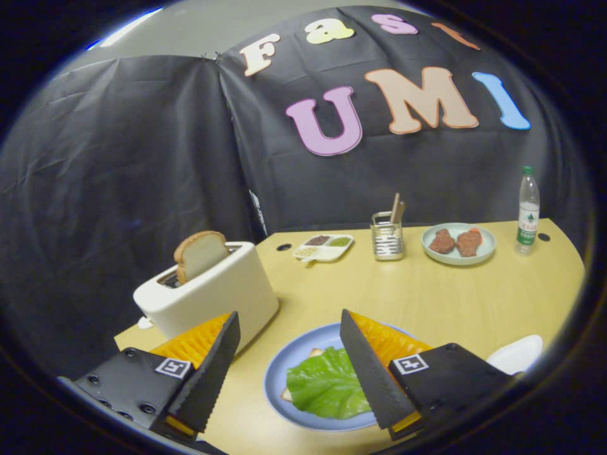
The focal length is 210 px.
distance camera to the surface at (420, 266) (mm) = 397
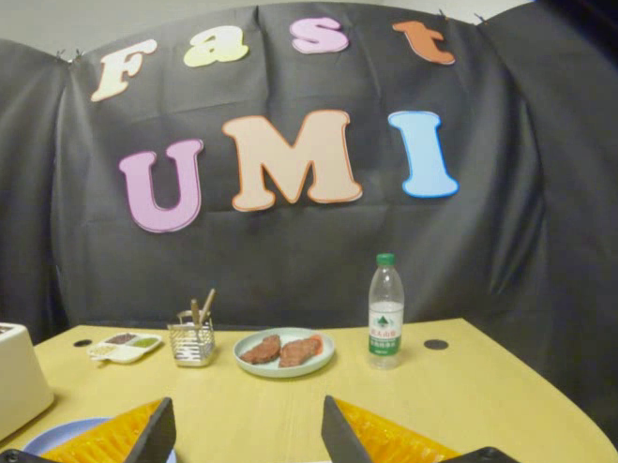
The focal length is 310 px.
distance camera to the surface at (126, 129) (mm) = 883
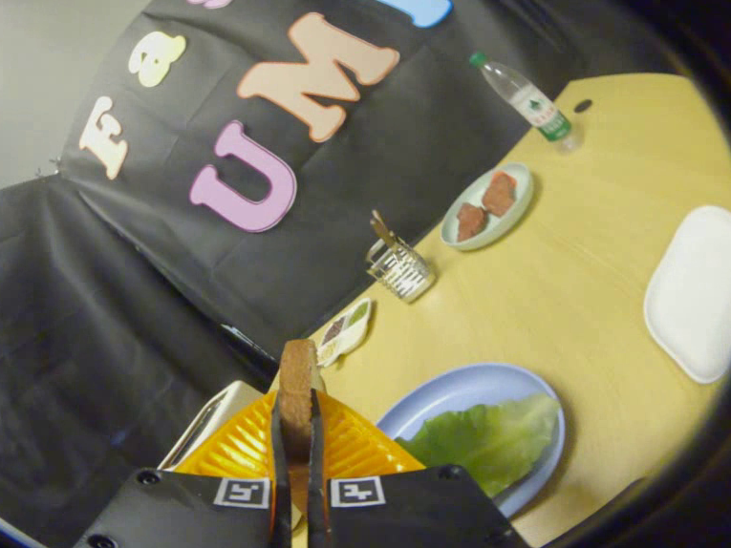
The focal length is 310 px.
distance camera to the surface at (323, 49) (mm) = 600
